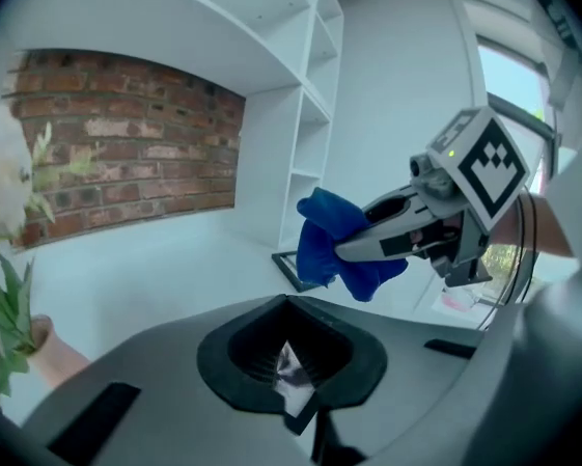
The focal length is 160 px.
How much distance separates the camera from the point at column 156, row 234? -> 13.8 inches
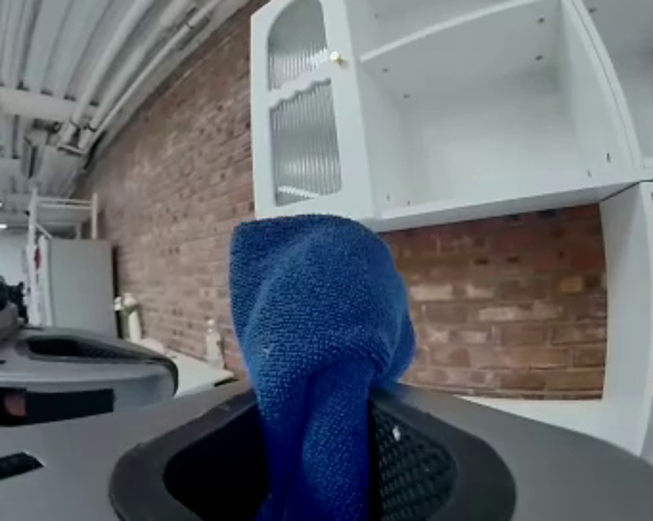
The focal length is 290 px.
How much distance separates the camera from the point at column 92, row 339? -> 5.9 inches
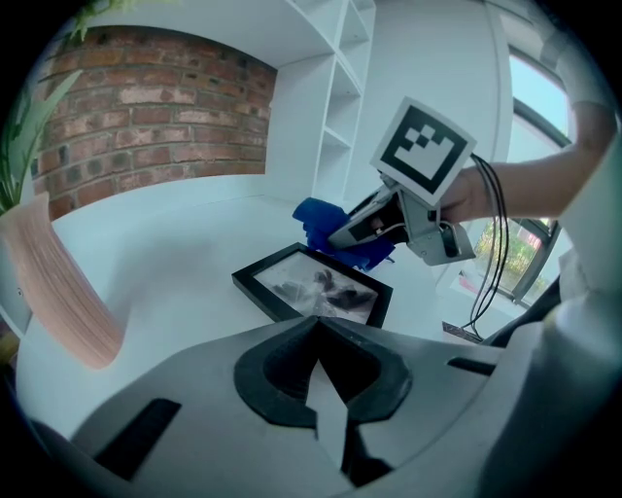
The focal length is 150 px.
How much distance separates the camera from the point at column 183, row 261? -> 6.3 inches
